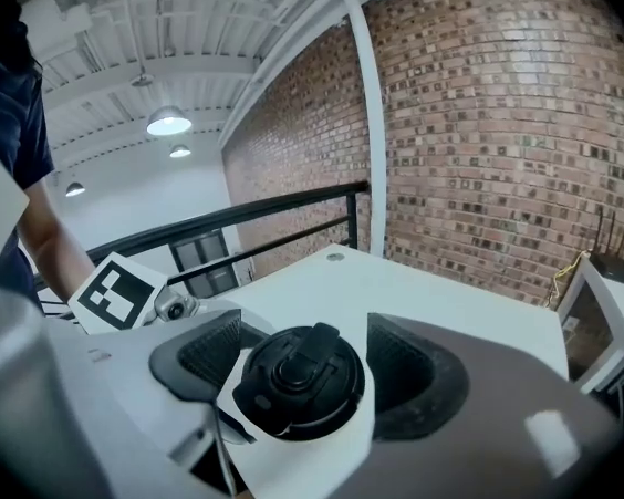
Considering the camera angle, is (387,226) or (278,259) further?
(278,259)

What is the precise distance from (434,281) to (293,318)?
1.348ft

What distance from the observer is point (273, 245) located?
88.3 cm

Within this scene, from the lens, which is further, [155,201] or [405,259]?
[155,201]

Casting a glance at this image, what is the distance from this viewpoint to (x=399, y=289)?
438 millimetres

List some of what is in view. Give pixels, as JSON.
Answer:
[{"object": "black lid", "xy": [299, 381]}]

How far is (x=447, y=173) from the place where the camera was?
2.451 feet

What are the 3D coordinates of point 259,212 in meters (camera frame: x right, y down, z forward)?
(-0.253, -0.174, 0.764)

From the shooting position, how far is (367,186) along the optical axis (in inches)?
46.81

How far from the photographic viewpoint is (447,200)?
2.657 ft

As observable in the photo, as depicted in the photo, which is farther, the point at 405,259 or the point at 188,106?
the point at 188,106

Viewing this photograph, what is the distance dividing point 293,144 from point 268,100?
2.884ft

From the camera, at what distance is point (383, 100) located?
0.806 meters

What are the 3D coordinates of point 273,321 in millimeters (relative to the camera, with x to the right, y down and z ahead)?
(-94, 181, 397)

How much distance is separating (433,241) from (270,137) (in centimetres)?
225.7

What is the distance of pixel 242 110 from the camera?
2.240m

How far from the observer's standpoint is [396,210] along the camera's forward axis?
110.0 cm

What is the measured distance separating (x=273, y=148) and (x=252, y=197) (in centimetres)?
137.2
